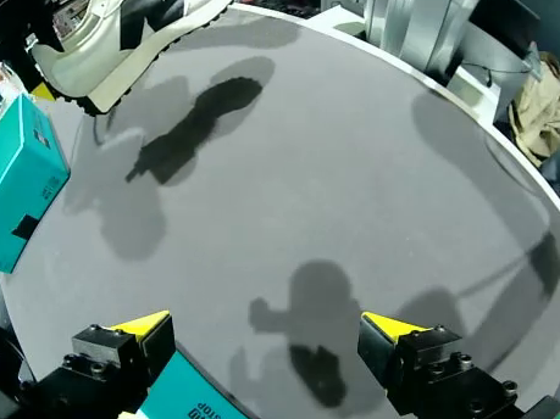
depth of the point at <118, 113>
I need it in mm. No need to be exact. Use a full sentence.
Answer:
The depth at the point at <118, 113> is 443mm.
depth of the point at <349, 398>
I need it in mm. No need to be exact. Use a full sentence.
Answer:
The depth at the point at <349, 398> is 243mm.
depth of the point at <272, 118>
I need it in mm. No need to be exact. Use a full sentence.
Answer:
The depth at the point at <272, 118> is 394mm.
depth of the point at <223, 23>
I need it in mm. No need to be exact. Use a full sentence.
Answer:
The depth at the point at <223, 23> is 537mm.
